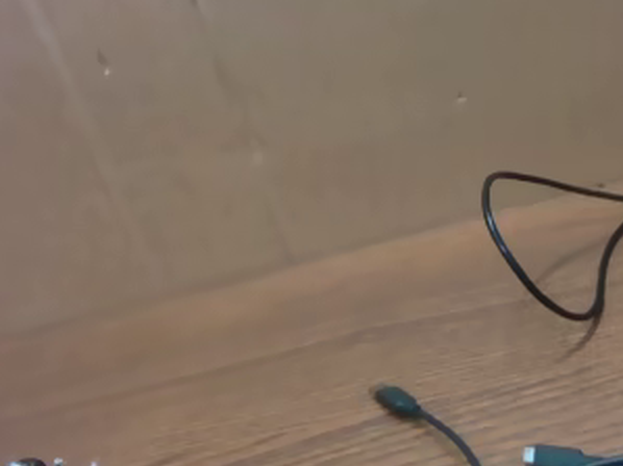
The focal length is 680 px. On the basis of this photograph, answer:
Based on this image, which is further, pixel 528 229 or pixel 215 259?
pixel 215 259

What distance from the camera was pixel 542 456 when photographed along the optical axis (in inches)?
12.59

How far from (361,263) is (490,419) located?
0.267 meters

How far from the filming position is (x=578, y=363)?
38.1 cm

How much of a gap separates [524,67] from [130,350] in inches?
16.63

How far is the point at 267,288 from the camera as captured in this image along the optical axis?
639mm

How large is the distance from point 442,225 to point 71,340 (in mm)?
373

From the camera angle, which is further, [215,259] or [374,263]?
[215,259]

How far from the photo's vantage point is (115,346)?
0.636 metres

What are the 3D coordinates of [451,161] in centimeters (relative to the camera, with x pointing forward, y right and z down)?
(60.7, 12.9, -6.5)

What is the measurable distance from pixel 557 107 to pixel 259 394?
348 millimetres

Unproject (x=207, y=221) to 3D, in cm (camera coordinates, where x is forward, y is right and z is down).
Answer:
(67.2, -9.6, -1.1)

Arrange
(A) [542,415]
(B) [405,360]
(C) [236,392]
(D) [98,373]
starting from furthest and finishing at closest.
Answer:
1. (D) [98,373]
2. (C) [236,392]
3. (B) [405,360]
4. (A) [542,415]

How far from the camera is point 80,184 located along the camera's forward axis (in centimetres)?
67.8

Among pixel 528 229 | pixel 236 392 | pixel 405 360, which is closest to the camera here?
pixel 405 360

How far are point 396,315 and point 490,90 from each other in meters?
0.218

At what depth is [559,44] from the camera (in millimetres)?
550

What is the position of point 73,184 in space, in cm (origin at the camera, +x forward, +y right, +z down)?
(67.9, -22.0, -4.6)

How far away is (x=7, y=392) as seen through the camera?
631mm

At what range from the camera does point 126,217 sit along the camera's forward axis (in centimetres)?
68.4

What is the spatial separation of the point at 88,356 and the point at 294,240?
21.2 centimetres

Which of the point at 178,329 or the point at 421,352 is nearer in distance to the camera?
the point at 421,352

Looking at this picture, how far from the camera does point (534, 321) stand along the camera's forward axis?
435 mm
